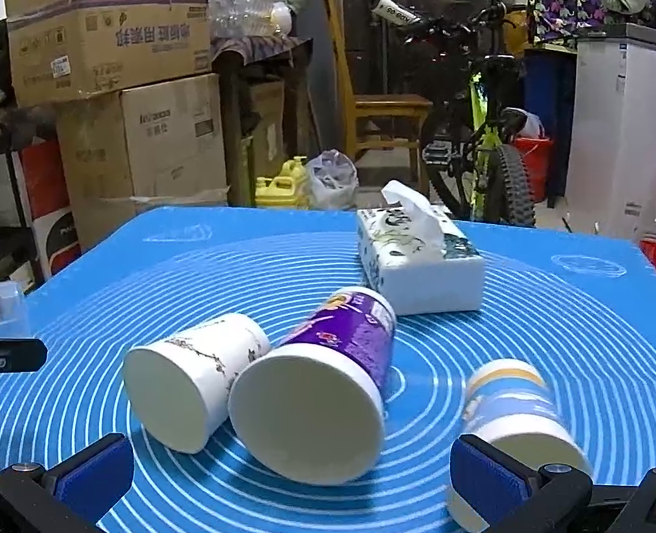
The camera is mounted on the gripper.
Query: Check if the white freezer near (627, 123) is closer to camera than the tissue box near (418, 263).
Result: no
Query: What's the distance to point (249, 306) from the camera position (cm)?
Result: 42.2 centimetres
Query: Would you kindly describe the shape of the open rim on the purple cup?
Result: The open rim of the purple cup is round.
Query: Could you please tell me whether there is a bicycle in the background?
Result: Yes, there is a bicycle in the background.
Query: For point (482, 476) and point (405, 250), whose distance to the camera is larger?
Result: point (405, 250)
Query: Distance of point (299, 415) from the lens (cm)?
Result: 23.1 centimetres
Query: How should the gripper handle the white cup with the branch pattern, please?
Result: Please grip it gently around its side, as a thin-walled cup could be crushed by too much force.
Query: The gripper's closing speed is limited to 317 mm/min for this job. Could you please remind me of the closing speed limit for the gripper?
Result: The gripper's closing speed limit is 317 mm/min.
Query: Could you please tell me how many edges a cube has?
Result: Twelve edges.
